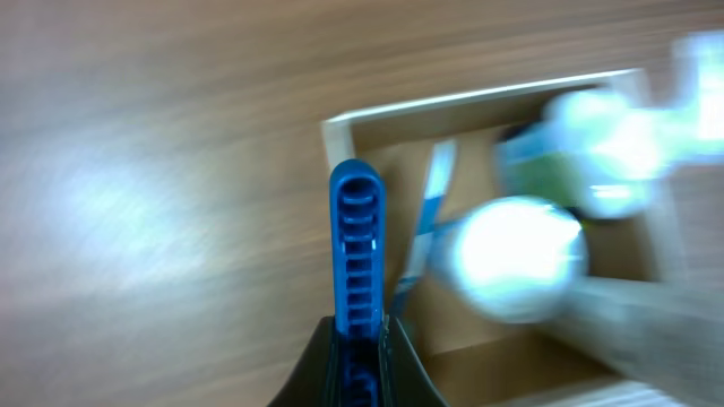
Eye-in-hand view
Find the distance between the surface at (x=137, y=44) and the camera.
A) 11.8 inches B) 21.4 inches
A) 11.8 inches
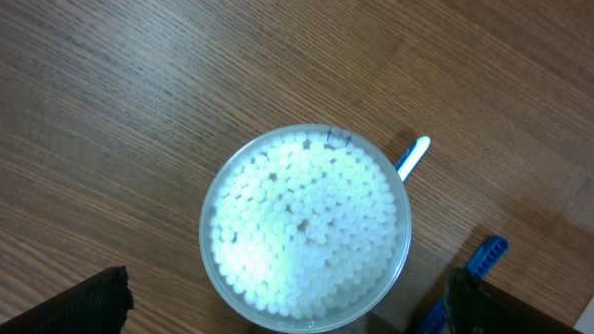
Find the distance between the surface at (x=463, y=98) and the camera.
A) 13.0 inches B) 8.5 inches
B) 8.5 inches
